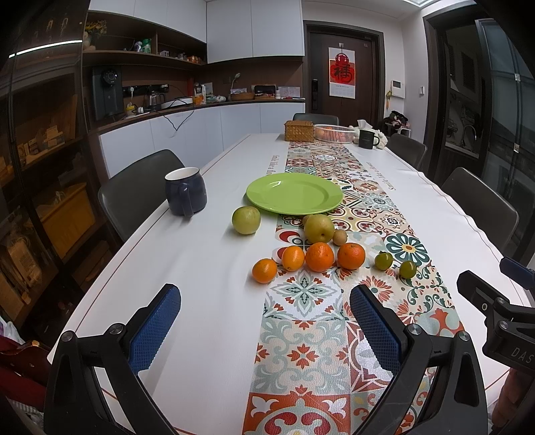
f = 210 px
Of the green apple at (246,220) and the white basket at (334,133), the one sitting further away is the white basket.
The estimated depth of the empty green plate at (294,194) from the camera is 0.476 meters.
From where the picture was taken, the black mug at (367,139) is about 0.924 meters away.
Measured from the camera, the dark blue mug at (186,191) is 0.367 meters away.
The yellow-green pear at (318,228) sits 0.306 meters from the camera.
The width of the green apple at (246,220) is 0.049 meters.
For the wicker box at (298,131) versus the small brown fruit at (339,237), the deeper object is the wicker box.
